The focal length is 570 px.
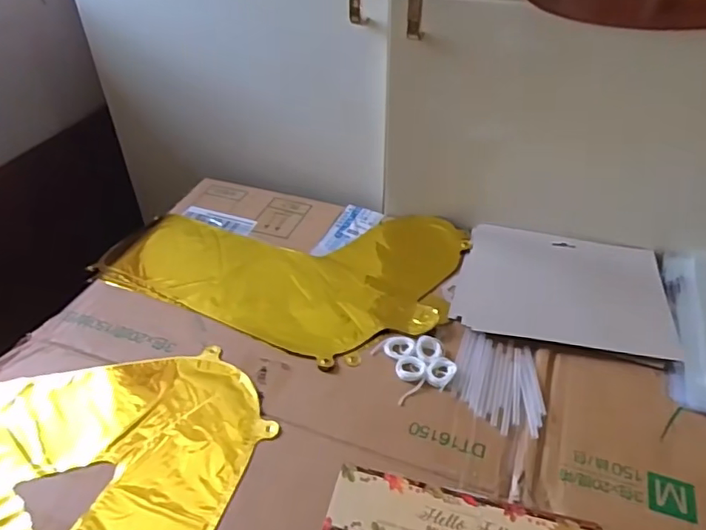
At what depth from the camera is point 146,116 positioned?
1.002 m

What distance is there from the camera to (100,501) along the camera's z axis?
0.448 meters

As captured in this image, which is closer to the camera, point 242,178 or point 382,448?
point 382,448

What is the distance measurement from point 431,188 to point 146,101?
0.561 m

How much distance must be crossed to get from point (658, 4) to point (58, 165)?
100.0cm

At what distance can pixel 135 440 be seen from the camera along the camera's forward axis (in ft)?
1.599

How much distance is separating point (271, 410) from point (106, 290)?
0.268 meters

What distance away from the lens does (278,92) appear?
1.106 m

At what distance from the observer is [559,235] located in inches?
27.15

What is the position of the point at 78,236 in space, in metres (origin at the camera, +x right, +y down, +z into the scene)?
(-0.564, -0.059, 1.170)

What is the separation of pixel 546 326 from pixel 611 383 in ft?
0.263

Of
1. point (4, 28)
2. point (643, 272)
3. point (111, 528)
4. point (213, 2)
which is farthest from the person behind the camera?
point (4, 28)

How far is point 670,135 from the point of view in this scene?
62.7cm

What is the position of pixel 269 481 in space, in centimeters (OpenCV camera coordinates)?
(-6.7, 17.2, 45.7)

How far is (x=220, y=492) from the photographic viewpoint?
1.491ft

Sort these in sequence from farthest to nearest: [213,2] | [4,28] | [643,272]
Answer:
[4,28] > [213,2] > [643,272]

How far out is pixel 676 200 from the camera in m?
0.642

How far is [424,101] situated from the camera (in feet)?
2.257

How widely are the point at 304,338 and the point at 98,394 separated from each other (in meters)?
0.199

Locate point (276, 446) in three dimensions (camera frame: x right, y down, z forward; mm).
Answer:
(-64, 152, 480)

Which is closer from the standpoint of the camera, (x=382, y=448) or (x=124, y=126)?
(x=382, y=448)

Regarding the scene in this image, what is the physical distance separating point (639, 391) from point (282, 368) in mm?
328
